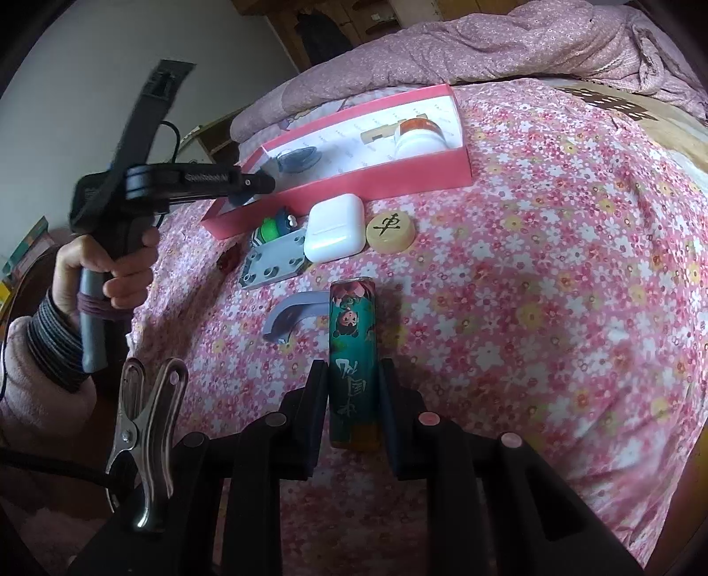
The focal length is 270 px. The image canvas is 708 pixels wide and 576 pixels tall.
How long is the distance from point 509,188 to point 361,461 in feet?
0.606

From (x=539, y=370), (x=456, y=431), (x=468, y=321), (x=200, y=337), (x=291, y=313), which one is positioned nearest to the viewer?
(x=456, y=431)

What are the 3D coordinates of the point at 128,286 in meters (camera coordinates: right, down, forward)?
(-0.164, -0.008, 0.146)

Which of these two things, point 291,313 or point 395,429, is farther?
point 291,313

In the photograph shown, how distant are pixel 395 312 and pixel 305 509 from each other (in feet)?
0.372

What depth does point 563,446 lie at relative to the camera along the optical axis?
7.3 cm

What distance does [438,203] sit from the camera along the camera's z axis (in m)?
0.172

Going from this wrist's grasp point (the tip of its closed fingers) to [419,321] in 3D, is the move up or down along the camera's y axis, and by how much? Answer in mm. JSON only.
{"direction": "up", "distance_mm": 25}

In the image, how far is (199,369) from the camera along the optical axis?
0.613 ft

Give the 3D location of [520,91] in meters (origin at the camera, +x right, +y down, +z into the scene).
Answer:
(0.267, -0.334, 0.282)

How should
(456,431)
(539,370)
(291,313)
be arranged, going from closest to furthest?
1. (456,431)
2. (539,370)
3. (291,313)

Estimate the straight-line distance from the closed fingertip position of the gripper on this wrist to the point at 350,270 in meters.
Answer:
0.071

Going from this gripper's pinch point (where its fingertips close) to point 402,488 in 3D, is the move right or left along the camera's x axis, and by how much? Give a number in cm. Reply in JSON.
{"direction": "right", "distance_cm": 1.9}

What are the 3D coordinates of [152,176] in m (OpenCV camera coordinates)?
(-0.118, -0.071, 0.114)

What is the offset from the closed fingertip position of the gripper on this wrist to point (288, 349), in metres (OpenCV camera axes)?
(-0.042, -0.005, 0.033)

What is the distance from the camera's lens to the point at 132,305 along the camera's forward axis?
15.3 cm

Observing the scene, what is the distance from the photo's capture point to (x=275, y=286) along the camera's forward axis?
0.198 metres

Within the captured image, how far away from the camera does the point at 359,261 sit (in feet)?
0.574

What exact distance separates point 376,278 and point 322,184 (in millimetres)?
88

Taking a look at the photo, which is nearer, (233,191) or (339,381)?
(339,381)

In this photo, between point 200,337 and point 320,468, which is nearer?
point 320,468

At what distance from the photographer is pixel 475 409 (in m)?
0.101

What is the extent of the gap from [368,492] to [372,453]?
19 mm

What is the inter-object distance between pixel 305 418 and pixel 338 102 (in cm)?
88.1

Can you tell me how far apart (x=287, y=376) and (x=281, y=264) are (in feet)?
0.290

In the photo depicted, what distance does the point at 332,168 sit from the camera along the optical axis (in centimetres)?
26.3

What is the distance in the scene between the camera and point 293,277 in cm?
19.5
